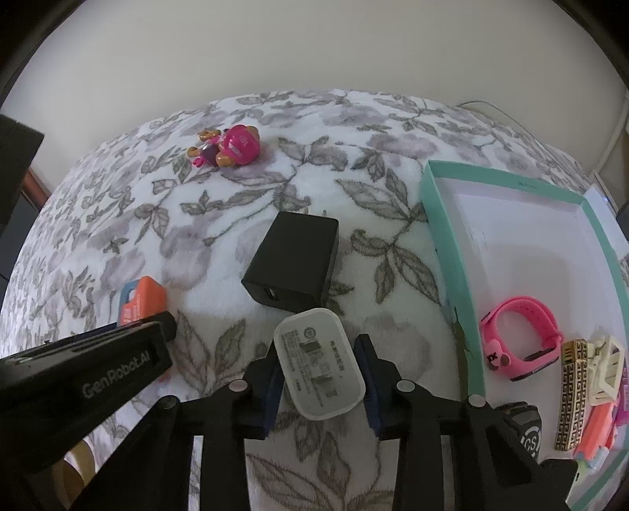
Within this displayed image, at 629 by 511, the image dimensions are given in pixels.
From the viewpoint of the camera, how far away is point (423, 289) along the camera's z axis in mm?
140

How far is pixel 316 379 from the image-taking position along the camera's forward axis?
8.2cm

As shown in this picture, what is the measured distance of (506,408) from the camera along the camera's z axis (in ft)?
0.293

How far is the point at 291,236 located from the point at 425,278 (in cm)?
8.6

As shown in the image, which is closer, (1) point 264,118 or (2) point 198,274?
(2) point 198,274

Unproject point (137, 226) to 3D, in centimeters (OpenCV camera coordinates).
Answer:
(-18.2, -5.1, 18.7)

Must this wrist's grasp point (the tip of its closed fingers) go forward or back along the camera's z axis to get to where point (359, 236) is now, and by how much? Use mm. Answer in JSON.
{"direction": "forward", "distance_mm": 31}

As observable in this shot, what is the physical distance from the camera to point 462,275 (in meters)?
0.109

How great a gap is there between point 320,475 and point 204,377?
87 millimetres

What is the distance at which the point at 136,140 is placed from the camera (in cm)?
30.3

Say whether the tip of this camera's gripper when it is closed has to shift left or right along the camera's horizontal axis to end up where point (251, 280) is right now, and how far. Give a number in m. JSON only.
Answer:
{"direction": "left", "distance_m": 0.036}

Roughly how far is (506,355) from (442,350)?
0.128 feet

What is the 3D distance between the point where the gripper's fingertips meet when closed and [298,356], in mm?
43

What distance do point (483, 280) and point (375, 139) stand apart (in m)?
0.168

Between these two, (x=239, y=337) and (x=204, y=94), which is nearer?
(x=239, y=337)

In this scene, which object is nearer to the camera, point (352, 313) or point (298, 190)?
point (352, 313)

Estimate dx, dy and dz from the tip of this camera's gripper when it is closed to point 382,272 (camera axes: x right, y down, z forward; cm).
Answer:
(3.8, -3.9, 1.8)

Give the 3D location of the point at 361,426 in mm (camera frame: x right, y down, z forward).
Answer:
(22, 78, 108)

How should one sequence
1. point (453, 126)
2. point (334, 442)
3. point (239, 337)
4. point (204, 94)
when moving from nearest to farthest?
1. point (334, 442)
2. point (239, 337)
3. point (453, 126)
4. point (204, 94)

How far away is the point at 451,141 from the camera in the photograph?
0.209m

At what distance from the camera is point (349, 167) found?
19.1 cm

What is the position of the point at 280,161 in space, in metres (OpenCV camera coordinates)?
(-0.036, -0.107, 0.203)

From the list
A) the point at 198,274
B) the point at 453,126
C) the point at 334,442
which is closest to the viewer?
the point at 334,442

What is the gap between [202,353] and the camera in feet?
0.430

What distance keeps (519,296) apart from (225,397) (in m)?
0.162

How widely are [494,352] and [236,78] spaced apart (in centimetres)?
49.5

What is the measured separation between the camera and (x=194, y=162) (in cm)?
20.9
